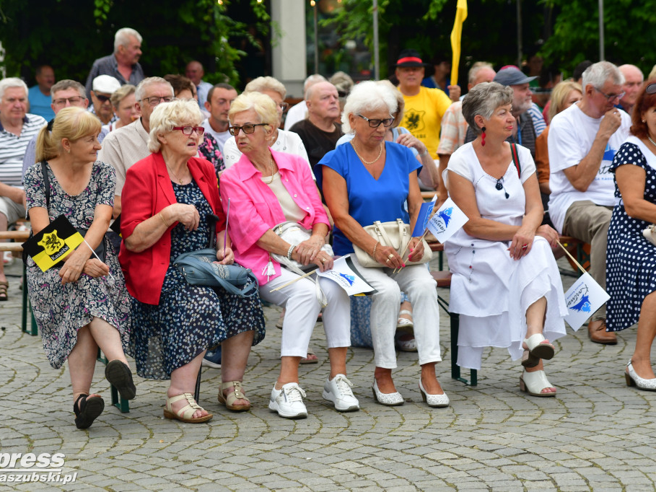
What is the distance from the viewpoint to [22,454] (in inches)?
348

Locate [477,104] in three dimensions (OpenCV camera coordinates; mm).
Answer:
(847, -800, 10877)

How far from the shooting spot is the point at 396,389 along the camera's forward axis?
10.8 m

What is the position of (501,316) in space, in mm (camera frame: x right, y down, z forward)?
(975, 394, 10752)

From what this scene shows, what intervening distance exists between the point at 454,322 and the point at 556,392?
85 cm

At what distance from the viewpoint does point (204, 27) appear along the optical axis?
26.8m

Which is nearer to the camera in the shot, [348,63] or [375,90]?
[375,90]

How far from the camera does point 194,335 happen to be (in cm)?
983

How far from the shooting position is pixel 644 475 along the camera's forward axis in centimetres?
794

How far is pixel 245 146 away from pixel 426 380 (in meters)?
1.71

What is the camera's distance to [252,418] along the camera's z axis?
389 inches

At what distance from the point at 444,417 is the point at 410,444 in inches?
34.0

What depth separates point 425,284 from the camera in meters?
10.4

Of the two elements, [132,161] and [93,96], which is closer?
[132,161]

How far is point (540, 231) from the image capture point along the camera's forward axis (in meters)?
11.1

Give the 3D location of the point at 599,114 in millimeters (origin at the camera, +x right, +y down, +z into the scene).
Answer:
(1960, -952, 13863)

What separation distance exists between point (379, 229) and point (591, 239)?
3.15 m

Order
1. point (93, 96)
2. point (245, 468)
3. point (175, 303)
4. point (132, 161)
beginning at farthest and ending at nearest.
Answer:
point (93, 96), point (132, 161), point (175, 303), point (245, 468)

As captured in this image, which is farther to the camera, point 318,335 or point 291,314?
point 318,335

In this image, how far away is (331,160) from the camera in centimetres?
1092

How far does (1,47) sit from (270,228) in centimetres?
1574

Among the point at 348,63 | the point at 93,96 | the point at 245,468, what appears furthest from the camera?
the point at 348,63

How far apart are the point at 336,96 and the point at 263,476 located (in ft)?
21.3
